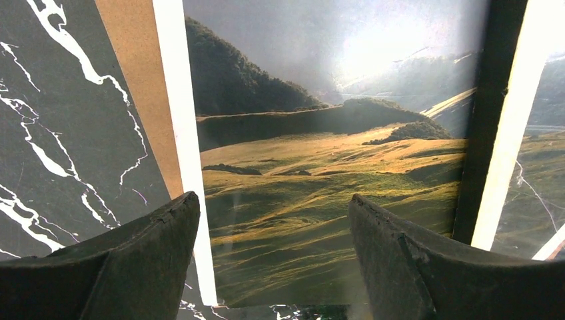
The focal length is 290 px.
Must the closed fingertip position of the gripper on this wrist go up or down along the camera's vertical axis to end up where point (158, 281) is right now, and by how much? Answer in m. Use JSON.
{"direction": "down", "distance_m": 0.022}

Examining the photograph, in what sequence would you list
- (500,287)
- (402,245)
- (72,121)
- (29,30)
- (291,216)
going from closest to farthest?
1. (500,287)
2. (402,245)
3. (29,30)
4. (72,121)
5. (291,216)

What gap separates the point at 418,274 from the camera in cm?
7.6

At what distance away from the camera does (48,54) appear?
14.0cm

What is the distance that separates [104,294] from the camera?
0.067 metres

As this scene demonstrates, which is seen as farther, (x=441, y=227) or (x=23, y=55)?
(x=441, y=227)

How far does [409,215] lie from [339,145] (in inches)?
3.40

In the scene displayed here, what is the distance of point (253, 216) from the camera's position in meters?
0.204

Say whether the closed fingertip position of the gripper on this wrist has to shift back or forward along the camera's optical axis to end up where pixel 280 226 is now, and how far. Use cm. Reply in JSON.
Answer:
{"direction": "forward", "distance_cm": 6.2}

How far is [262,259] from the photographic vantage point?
0.232 m

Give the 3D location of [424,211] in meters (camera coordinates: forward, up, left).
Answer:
(0.210, -0.035, -0.108)

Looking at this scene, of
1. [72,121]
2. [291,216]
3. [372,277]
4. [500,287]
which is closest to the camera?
[500,287]

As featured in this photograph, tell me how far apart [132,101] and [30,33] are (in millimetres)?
51

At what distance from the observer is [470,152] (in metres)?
0.178

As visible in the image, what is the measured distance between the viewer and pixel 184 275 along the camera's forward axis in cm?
12.6

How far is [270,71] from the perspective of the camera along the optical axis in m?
0.147

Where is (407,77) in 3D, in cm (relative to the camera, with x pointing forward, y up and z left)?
(15.2, 4.5, -6.9)

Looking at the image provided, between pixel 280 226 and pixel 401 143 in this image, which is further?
pixel 280 226

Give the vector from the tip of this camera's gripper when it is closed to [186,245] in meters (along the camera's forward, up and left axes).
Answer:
(-0.022, -0.019, 0.038)

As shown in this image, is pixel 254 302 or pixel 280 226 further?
pixel 254 302

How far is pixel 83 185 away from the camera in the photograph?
187mm

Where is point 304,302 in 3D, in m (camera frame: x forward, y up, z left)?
(0.271, -0.132, -0.026)

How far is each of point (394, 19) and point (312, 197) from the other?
11.4 cm

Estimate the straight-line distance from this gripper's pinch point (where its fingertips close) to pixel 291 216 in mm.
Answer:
62

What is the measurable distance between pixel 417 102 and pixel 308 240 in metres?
0.124

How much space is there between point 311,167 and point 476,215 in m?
0.114

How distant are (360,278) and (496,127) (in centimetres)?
16.4
